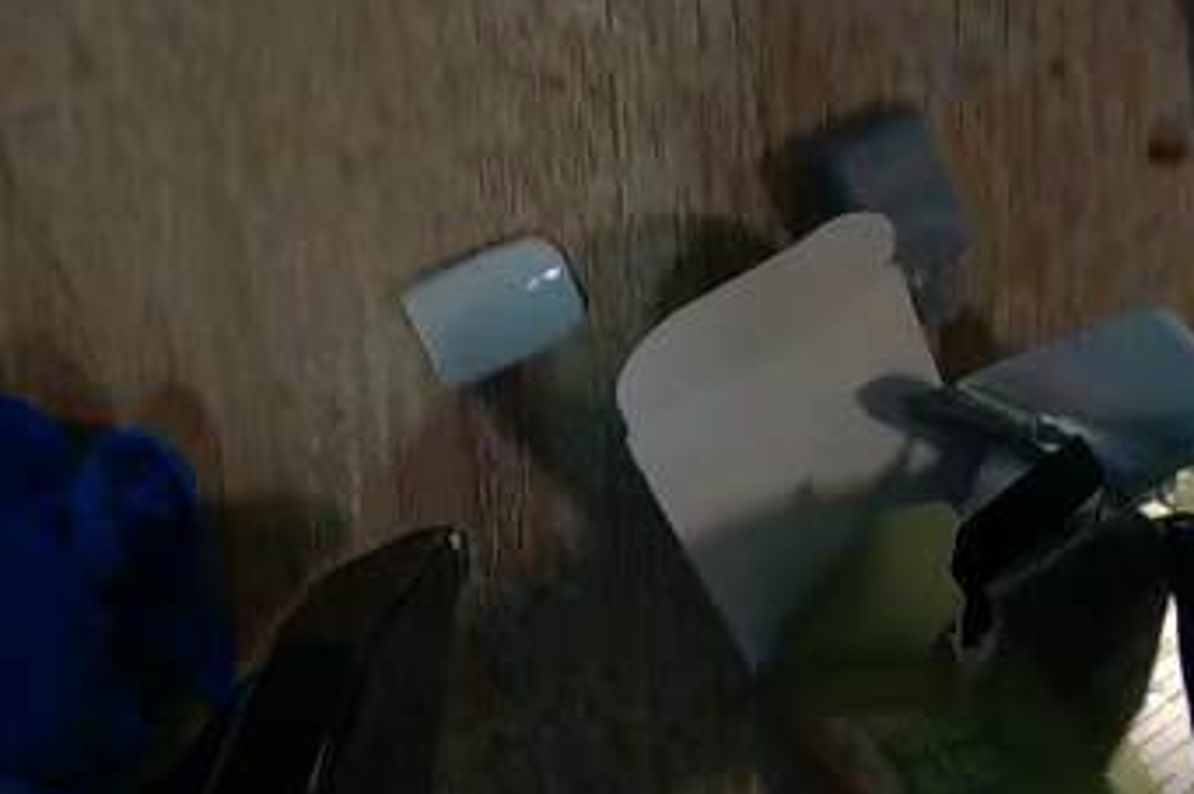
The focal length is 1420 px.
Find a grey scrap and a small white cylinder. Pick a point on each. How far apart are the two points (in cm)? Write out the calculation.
Grey scrap: pixel (887, 180), depth ≈ 12.6 cm
Small white cylinder: pixel (495, 306), depth ≈ 13.0 cm
Difference in the image plane ≈ 3.7 cm
Depth difference = 13.0 − 12.6 = 0.4 cm
Distance = √(difference in the image plane² + depth difference²) = √(3.7² + 0.4²) = 3.7 cm
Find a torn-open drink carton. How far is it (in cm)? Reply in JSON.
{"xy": [1020, 697], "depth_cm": 11.1}
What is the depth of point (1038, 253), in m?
0.134
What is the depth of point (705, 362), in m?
0.121
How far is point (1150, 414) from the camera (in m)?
0.115
